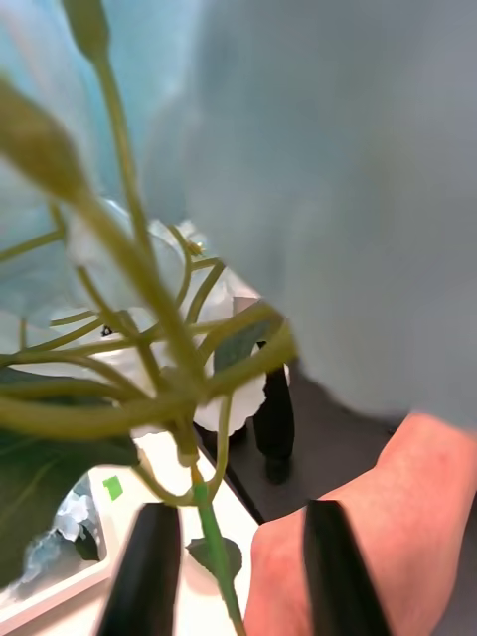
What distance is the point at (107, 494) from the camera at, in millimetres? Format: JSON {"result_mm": 737}
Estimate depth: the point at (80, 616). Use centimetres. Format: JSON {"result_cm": 53.2}
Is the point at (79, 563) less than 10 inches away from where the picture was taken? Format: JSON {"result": false}
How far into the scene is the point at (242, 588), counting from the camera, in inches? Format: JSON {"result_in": 21.0}
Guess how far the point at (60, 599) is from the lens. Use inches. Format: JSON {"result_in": 20.9}
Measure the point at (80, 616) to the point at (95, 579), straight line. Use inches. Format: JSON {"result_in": 1.7}
